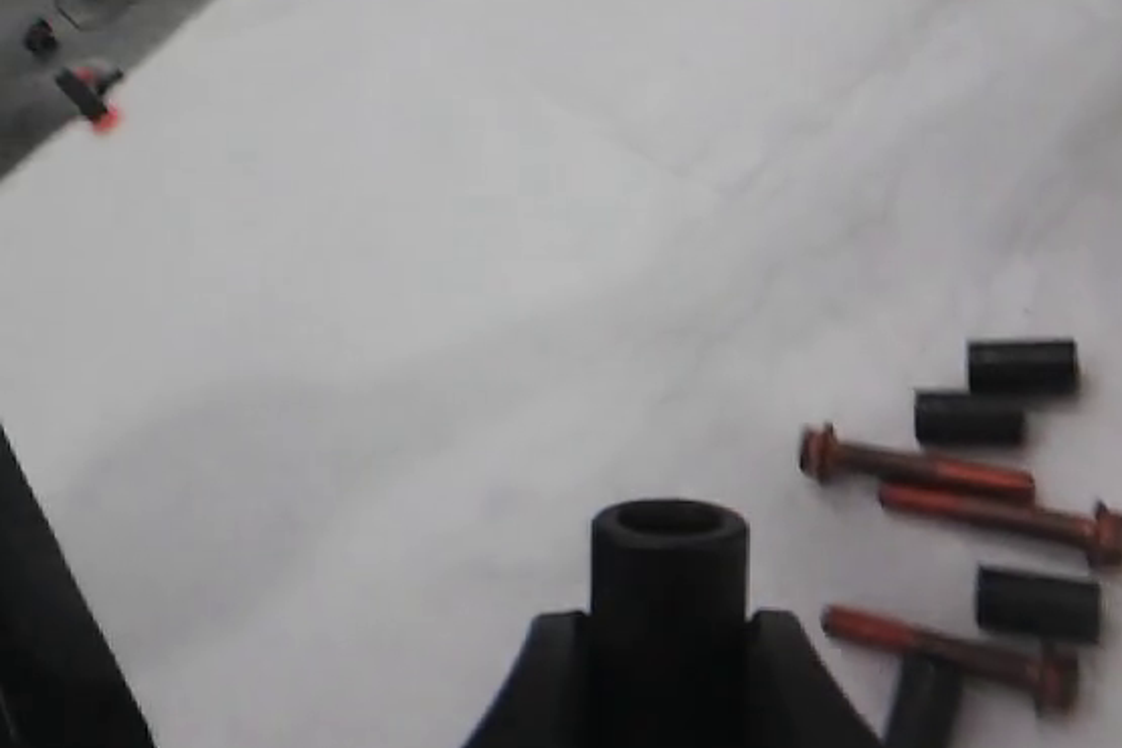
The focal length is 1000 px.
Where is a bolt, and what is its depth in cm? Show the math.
Pixel: (1048, 676)
Opposite edges: (820, 623), (1077, 687)
Size in the image = √((1077 - 820)² + (687 - 623)²) = 265 px
Physical size ≈ 7.3 cm
Distance = focal length · physical size / size in the image = 1000 · 7.3 / 265 = 27.5 cm
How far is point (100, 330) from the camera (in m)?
0.486
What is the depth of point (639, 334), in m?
0.385
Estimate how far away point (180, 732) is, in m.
0.368
